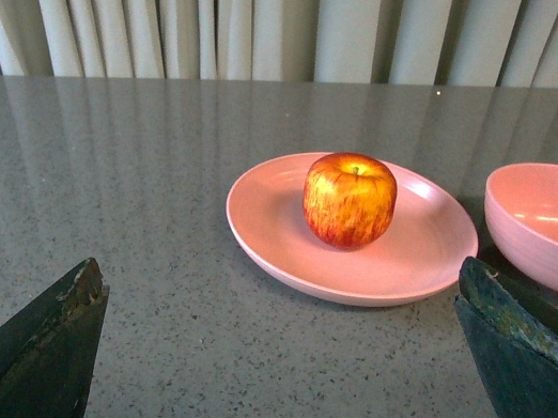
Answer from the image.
**Question:** Estimate how much forward motion is left before the fingertips draw even with the apple seen at <350, 188>.
**Answer:** 7 in.

**Question:** In the approach direction, what's the distance between the fingertips and the bowl seen at <530, 197>?
**Answer:** 9 in.

**Question:** wrist view, fingers at the plate seen at <412, 263>, up or down?
**Answer:** Down.

